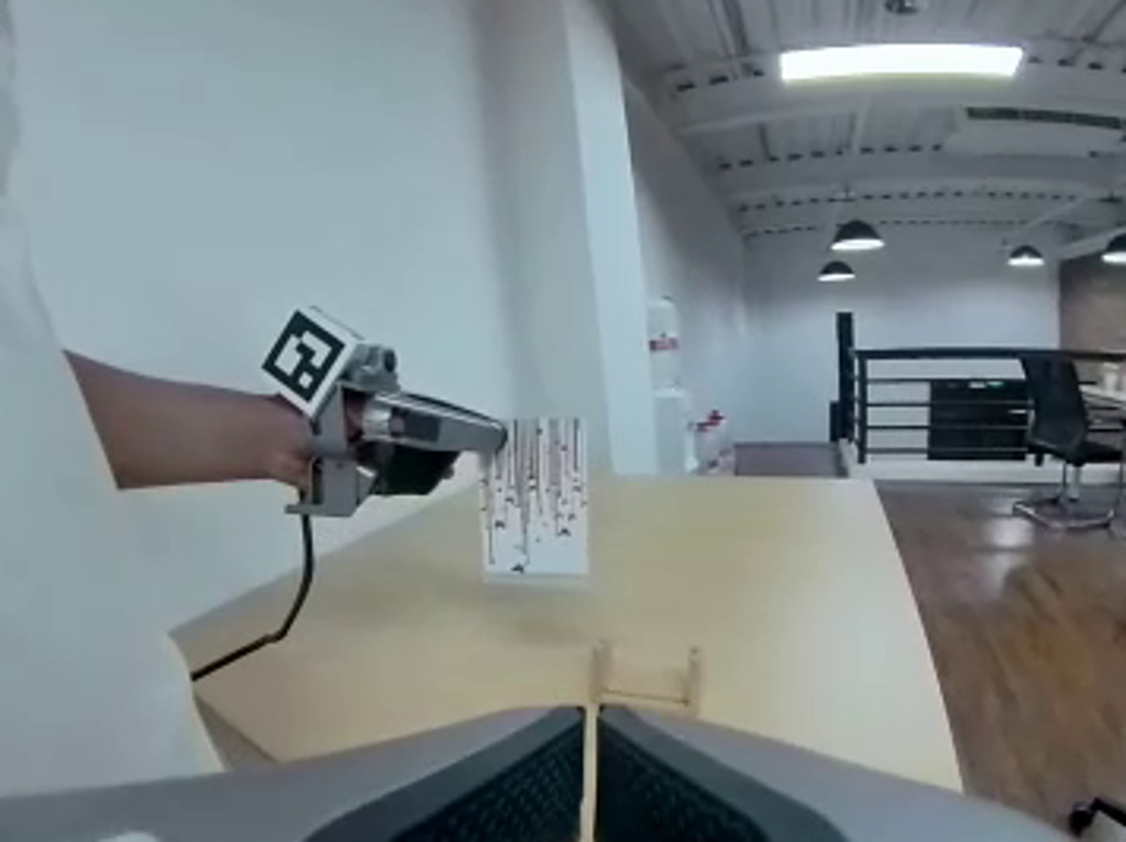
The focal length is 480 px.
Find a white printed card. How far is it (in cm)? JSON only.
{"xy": [531, 499], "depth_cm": 38.7}
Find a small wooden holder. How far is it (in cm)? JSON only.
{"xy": [648, 679], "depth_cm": 43.1}
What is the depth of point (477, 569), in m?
0.730
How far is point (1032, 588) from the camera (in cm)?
157.5
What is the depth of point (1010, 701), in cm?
107.0
